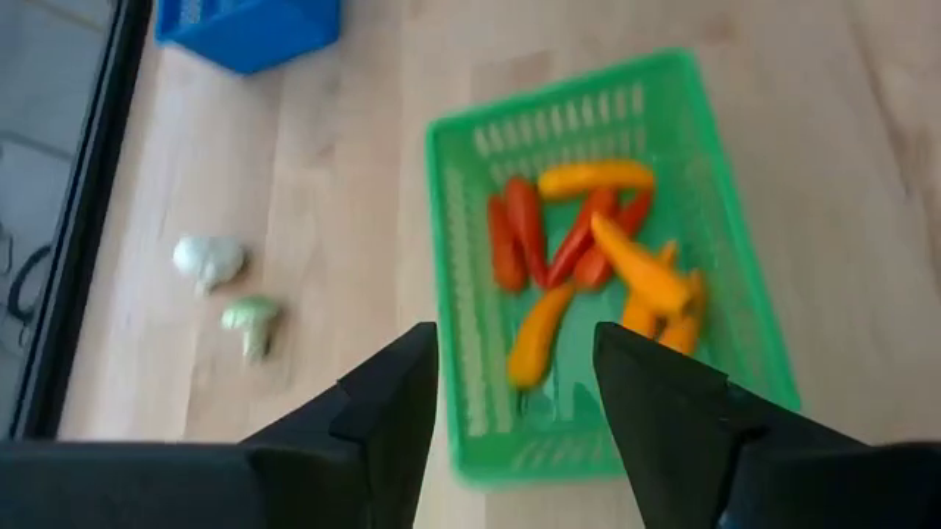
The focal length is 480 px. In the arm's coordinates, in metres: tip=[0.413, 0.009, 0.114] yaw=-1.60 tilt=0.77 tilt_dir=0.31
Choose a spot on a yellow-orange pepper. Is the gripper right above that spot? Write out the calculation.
Yellow-orange pepper: pixel (574, 178)
Spot straight below the gripper: (579, 399)
Offset right in the picture ≈ 0.008 m
Offset up in the picture ≈ 0.100 m
Picture right, in the arm's axes = (cos(yaw), sin(yaw)) = (cos(-1.60), sin(-1.60)) = (-0.029, -1.000)
Picture up, in the arm's axes = (-sin(yaw), cos(yaw)) = (1.000, -0.029)
Move = offset right × picture right + offset up × picture up = 0.008 × (-0.029, -1.000) + 0.100 × (1.000, -0.029) = (0.100, -0.011) m
Target = tip + move = (0.413, 0.009) + (0.100, -0.011) = (0.513, -0.002) m
Distance to move = √(0.100² + (-0.011)²) = 0.101 m
Lined up (within 0.02 m)? 0.101 ≥ 0.02, so no
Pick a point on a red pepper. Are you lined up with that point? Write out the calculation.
Red pepper: pixel (524, 206)
Spot straight below the gripper: (579, 399)
Offset right in the picture ≈ -0.017 m
Offset up in the picture ≈ 0.091 m
Picture right, in the arm's axes = (cos(yaw), sin(yaw)) = (cos(-1.60), sin(-1.60)) = (-0.029, -1.000)
Picture up, in the arm's axes = (-sin(yaw), cos(yaw)) = (1.000, -0.029)
Move = offset right × picture right + offset up × picture up = -0.017 × (-0.029, -1.000) + 0.091 × (1.000, -0.029) = (0.091, 0.014) m
Target = tip + move = (0.413, 0.009) + (0.091, 0.014) = (0.504, 0.023) m
Distance to move = √(0.091² + 0.014²) = 0.092 m
Lined up (within 0.02 m)? 0.092 ≥ 0.02, so no
